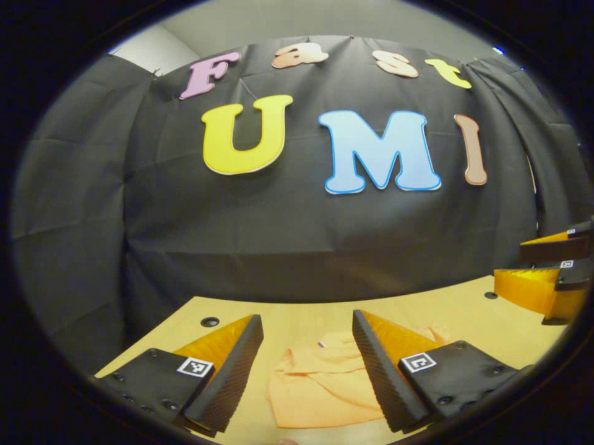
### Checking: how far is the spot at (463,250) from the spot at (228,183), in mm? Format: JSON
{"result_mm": 792}

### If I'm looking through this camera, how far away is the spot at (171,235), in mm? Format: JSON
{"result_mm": 601}

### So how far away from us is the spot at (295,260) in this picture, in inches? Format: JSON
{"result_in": 21.5}

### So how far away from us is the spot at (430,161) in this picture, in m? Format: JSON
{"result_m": 0.485}

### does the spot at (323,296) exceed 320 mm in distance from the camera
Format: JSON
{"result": true}

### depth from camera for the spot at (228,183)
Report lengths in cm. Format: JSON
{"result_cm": 57.3}

